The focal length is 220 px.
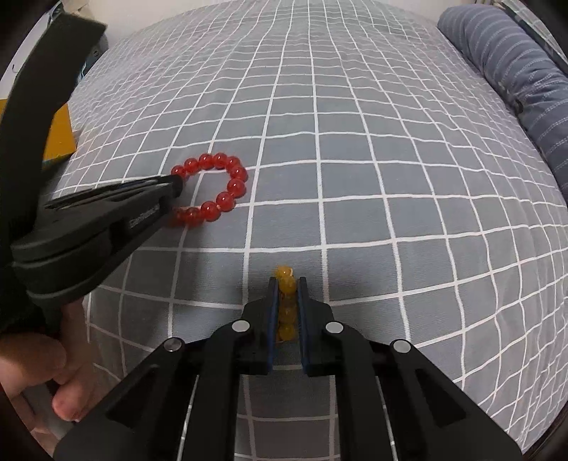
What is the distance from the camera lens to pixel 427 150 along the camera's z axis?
6.98 inches

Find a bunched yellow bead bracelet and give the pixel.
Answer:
(286, 280)

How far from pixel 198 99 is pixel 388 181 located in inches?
9.72

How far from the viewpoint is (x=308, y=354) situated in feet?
0.206

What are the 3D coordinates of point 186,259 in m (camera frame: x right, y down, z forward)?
(-0.070, 0.020, 0.137)

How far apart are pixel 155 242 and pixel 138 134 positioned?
0.168 metres

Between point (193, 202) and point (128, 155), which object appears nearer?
point (193, 202)

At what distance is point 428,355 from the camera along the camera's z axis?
0.103 meters

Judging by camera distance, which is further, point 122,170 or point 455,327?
point 122,170

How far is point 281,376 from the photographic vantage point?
104mm

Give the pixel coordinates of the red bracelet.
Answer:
(231,185)

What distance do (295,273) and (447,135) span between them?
23.7 cm

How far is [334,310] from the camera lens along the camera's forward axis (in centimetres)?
12.0

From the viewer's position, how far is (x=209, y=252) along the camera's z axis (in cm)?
13.9

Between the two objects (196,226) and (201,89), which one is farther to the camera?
(201,89)

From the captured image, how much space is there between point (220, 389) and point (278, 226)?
113mm

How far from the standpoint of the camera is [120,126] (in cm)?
22.5

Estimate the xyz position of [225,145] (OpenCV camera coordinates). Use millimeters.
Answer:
(-59, -79, 185)

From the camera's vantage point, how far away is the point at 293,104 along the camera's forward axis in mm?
212
